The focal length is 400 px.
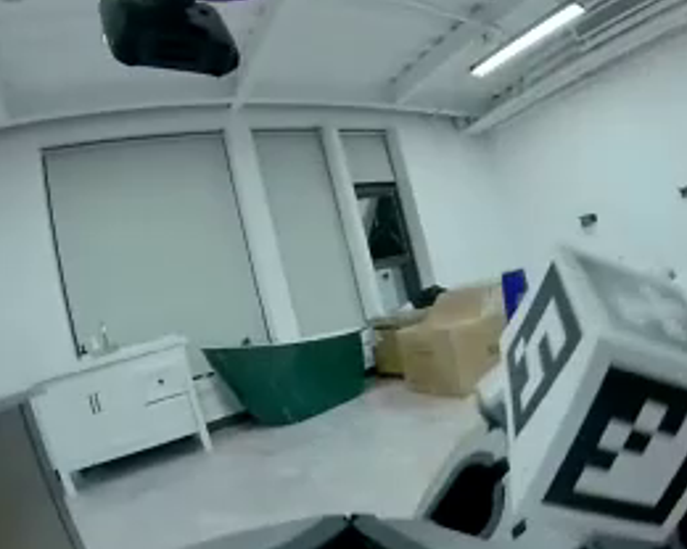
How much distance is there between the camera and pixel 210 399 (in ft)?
9.904

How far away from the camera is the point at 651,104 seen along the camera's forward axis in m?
3.295

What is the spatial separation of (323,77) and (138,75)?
5.454 ft

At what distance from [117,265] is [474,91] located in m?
4.205

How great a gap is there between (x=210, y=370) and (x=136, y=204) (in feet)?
5.018

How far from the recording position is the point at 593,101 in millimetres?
3777

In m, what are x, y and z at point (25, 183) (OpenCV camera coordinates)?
(-2.507, -0.789, 2.687)

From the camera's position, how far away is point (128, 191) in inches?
122.42

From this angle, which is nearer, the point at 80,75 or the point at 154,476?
the point at 154,476

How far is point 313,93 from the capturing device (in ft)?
12.402

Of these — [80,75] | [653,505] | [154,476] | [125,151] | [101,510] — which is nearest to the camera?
[653,505]

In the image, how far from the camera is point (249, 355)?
2616 mm

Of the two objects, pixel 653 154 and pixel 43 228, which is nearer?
pixel 43 228

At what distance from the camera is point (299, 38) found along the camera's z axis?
3013 mm

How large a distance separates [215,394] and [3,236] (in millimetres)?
2101

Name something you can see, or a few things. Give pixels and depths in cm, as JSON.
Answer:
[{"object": "white cupboard", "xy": [120, 405], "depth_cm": 228.2}, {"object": "green bin", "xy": [289, 373], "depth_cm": 269.8}]

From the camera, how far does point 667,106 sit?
10.398 ft

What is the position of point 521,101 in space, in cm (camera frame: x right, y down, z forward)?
(197.2, -197.2, 416.4)
